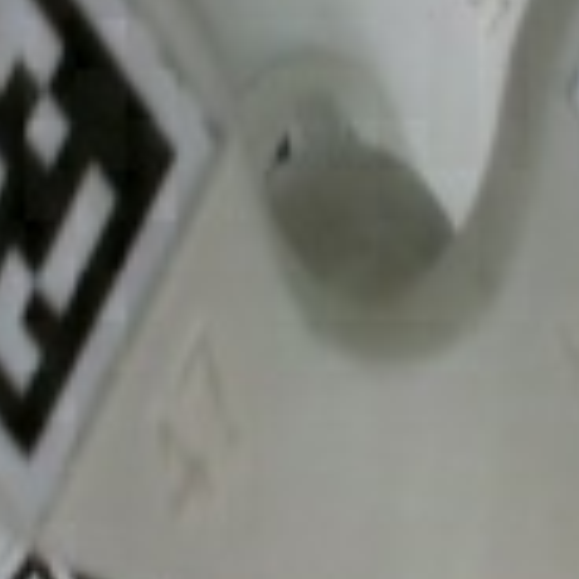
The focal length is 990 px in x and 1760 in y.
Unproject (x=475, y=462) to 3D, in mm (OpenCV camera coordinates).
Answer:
(16, 9, 88)

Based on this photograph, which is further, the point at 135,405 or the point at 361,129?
the point at 361,129

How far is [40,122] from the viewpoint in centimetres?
8.0

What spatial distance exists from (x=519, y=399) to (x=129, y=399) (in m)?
0.034

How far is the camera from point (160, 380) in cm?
8.4

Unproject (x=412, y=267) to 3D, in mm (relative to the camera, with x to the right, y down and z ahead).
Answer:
(13, -1, 102)

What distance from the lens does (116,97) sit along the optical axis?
0.264ft

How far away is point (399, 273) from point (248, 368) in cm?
2.3

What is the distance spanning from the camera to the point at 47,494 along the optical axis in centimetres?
8.5

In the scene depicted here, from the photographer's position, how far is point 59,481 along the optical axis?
0.085 meters

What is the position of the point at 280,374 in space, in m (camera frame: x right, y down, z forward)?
(-0.001, 0.004, 0.085)

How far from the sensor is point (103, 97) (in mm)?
80

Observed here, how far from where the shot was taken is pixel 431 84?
0.193 m

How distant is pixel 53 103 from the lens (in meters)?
0.080

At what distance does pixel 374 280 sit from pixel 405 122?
0.316 feet

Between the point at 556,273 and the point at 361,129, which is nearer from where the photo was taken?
the point at 556,273

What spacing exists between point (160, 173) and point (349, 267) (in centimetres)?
3.0

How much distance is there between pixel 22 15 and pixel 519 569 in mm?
51

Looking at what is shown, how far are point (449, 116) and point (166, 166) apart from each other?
0.395ft

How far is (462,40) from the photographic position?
0.630 feet
